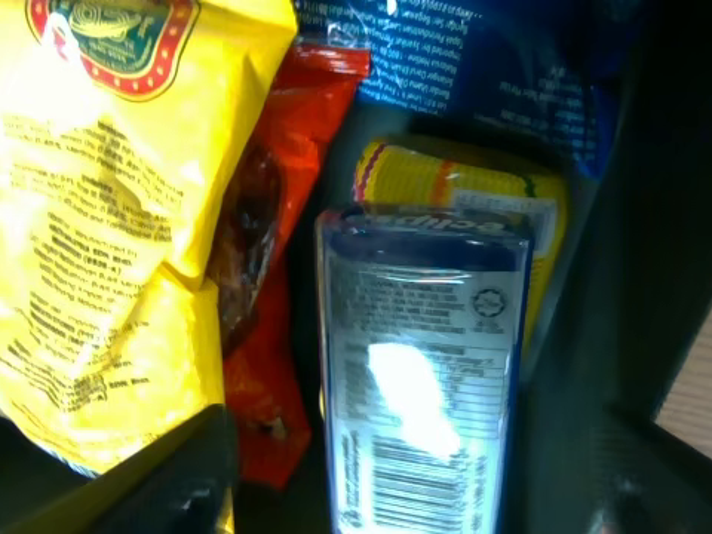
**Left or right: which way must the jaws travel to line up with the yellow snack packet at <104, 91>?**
Looks like left.

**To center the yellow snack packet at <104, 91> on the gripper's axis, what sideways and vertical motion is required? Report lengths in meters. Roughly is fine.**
The gripper should go 0.05 m left and 0.06 m up.

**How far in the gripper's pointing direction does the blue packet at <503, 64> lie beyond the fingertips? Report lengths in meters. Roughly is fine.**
0.05 m forward.

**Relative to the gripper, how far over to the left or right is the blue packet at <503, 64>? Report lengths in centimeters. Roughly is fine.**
Best guess: 2 cm right.

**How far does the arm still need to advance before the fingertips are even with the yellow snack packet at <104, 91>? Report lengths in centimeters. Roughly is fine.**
The yellow snack packet at <104, 91>: 2 cm.

